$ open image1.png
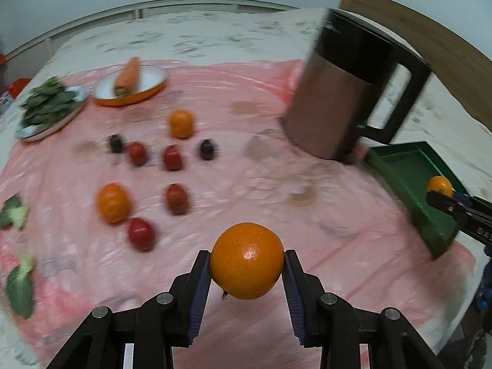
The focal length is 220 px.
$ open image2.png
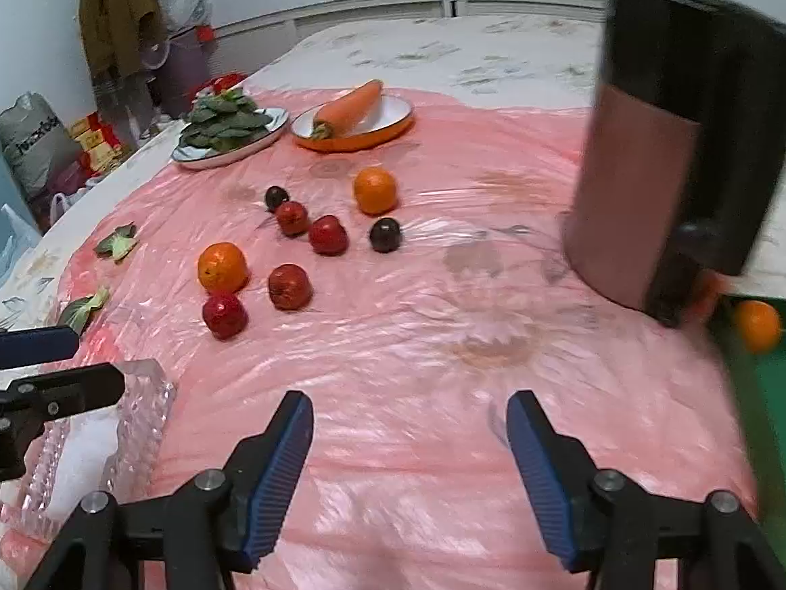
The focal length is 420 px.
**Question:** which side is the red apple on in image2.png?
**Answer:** left

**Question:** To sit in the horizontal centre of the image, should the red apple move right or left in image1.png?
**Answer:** right

